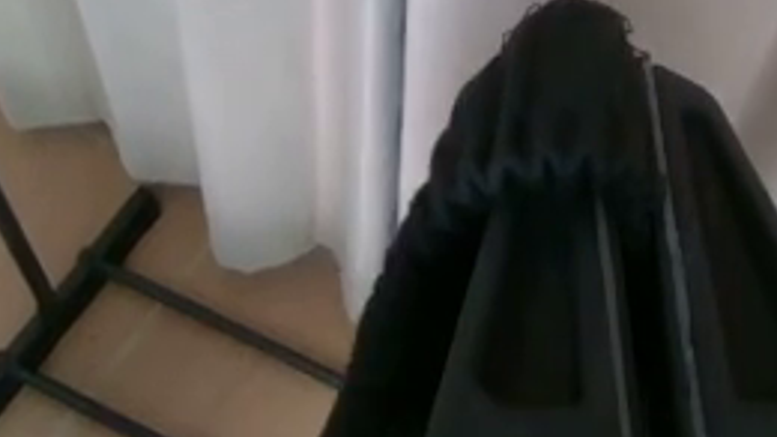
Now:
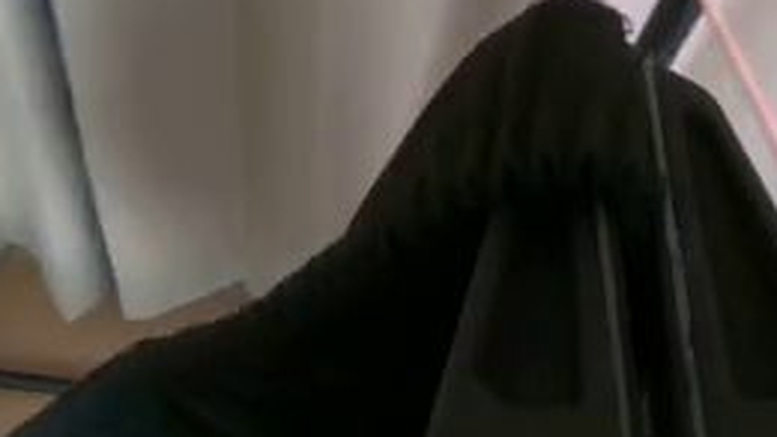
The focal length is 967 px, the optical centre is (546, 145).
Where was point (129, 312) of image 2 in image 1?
hidden
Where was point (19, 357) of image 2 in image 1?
[304, 342]
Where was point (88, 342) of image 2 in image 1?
hidden
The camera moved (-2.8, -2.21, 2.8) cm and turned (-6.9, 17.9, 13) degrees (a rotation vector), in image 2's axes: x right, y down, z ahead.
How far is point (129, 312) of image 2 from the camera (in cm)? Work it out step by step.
In image 1: hidden, so can't triangulate
Estimated depth ≈ 106.6 cm
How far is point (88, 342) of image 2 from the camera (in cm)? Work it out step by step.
In image 1: hidden, so can't triangulate
Estimated depth ≈ 105.9 cm
